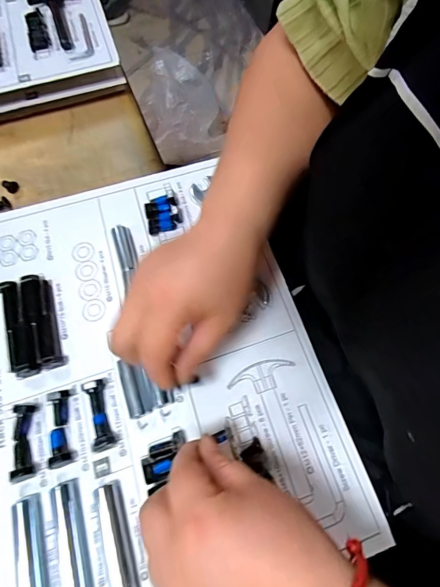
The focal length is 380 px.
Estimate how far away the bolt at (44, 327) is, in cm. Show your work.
Endpoints: (32, 275), (48, 368)
True span ≈ 8.3 cm
Apparent span = sqrt((48 - 32)^2 + (368 - 275)^2) = 94 px
Depth = focal length * true span / apparent span = 380 * 8.3 / 94 = 33.6 cm
